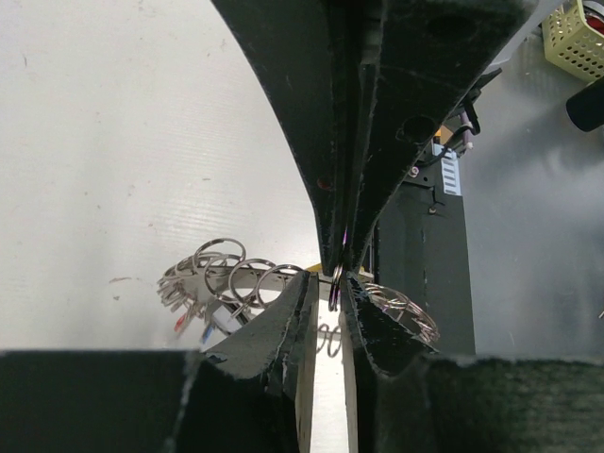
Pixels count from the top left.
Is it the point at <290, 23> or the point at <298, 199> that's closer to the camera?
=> point at <290, 23>
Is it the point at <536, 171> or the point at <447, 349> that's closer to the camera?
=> point at <447, 349>
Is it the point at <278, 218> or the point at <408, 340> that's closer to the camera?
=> point at <408, 340>
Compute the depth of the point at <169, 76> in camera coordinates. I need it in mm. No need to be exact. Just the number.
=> 453
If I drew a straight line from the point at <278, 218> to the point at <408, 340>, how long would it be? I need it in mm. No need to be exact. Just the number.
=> 364
